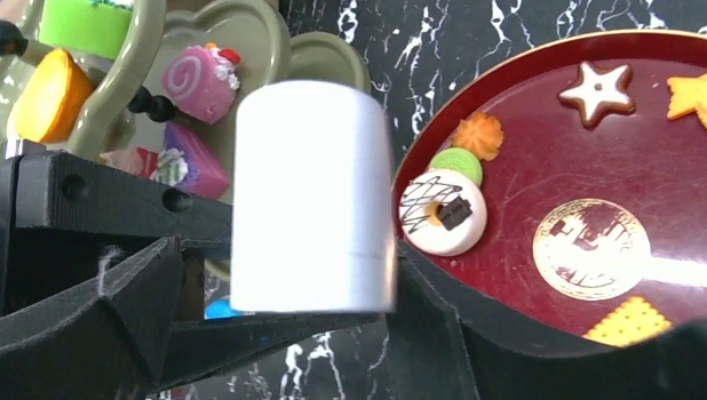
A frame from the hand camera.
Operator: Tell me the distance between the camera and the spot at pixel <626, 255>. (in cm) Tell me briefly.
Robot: Around 34.9 cm.
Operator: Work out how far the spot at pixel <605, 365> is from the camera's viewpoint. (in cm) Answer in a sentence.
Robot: The depth is 4.6 cm.
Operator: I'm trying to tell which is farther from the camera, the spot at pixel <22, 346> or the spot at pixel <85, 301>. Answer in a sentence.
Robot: That would be the spot at pixel <85, 301>.
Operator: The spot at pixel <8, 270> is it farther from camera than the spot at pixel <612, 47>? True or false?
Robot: False
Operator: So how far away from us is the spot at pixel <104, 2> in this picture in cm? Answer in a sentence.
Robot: It's roughly 26.7 cm from the lens.
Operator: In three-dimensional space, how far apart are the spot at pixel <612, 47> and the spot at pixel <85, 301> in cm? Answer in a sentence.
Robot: It comes to 38.6 cm.
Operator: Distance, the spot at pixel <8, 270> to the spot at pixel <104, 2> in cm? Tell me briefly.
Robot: Somewhere around 20.3 cm.
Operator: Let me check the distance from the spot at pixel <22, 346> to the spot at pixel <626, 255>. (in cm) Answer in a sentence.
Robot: My estimate is 36.4 cm.
